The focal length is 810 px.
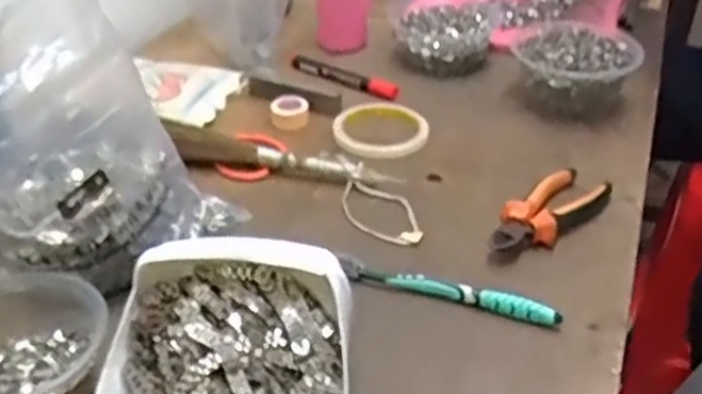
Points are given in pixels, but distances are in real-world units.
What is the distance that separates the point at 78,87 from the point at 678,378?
45.19 inches

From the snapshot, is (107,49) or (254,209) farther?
(254,209)

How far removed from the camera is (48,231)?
0.560 m

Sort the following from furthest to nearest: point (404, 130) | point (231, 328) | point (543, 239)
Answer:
point (404, 130) → point (543, 239) → point (231, 328)

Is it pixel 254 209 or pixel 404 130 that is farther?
pixel 404 130

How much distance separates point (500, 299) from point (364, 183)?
0.194 meters

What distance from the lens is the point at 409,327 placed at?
58.9cm

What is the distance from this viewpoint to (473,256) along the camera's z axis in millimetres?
669

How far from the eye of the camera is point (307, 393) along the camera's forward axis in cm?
51.8

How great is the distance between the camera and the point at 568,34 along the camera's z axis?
866 mm

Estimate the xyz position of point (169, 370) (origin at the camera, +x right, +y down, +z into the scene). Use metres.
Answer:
(-0.117, 0.112, 0.522)

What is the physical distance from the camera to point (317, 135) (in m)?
0.860

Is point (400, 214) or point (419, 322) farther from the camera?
point (400, 214)

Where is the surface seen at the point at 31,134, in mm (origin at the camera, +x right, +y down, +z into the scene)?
(-246, -48, 627)

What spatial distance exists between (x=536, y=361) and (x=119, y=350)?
290 millimetres

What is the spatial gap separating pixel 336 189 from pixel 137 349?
263 millimetres

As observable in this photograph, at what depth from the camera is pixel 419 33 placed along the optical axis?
94.8 cm

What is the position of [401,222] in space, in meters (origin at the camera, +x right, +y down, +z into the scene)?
(0.045, 0.023, 0.727)

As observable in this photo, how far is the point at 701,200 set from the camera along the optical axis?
1.251 m

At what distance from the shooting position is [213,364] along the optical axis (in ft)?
1.664

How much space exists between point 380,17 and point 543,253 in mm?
424

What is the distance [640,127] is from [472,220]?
0.856 ft

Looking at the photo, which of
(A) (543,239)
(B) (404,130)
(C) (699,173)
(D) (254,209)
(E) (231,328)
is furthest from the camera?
(C) (699,173)
